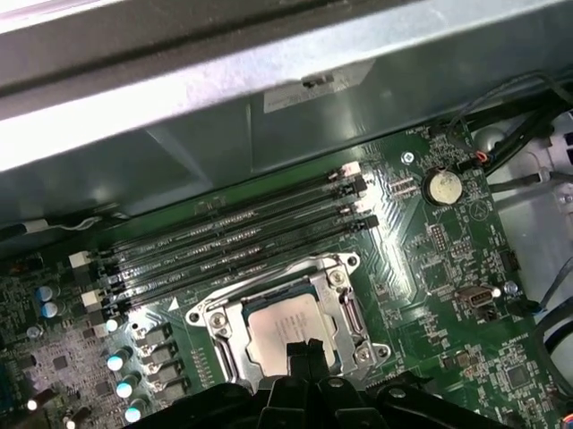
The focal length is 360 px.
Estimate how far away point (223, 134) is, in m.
0.11
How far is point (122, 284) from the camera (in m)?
0.19
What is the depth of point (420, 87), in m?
0.13
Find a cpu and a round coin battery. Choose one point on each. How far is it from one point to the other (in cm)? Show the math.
Cpu: at (285, 330), depth ≈ 19.3 cm
Round coin battery: at (443, 187), depth ≈ 20.6 cm
Offset across the image ≈ 12.1 cm
Depth offset = 20.6 - 19.3 = 1.3 cm
Straight-line distance = √(offset across the image² + depth offset²) = √(12.1² + 1.3²) = 12.2 cm
